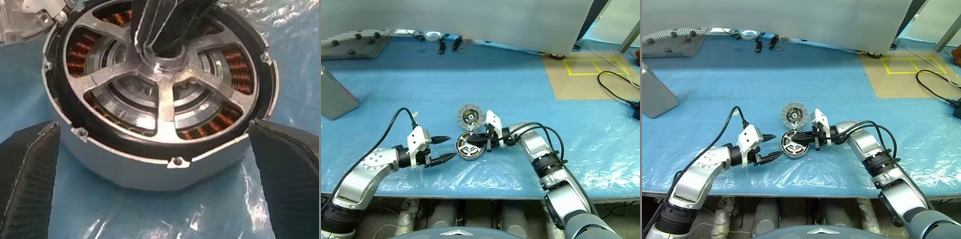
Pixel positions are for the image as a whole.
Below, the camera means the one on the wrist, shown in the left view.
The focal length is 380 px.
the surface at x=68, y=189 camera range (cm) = 15.0
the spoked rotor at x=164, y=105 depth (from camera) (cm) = 14.0
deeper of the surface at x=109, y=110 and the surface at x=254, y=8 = surface at x=254, y=8
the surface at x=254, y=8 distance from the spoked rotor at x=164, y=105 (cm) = 12.6
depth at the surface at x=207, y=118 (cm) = 14.4
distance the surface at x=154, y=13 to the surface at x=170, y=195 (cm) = 7.3
